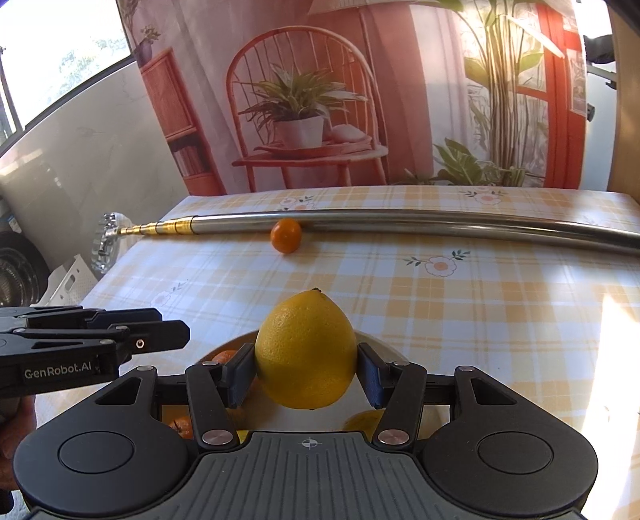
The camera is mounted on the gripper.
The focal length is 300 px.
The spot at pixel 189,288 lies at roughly 34.4 cm from the camera.
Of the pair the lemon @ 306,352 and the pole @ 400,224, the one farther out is the pole.
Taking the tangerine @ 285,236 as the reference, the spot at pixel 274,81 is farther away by 29.5 cm.
